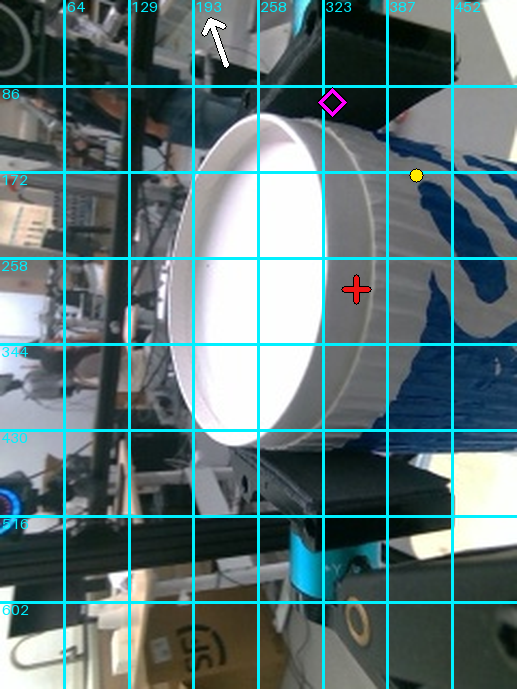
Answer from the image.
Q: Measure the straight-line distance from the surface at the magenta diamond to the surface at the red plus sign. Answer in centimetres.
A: 4.2 cm
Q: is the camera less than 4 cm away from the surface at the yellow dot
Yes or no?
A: no
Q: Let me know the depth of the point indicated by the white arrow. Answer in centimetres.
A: 410.4 cm
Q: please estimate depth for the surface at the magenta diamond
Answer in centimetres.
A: 8.6 cm
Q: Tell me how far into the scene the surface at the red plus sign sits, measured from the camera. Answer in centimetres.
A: 6.6 cm
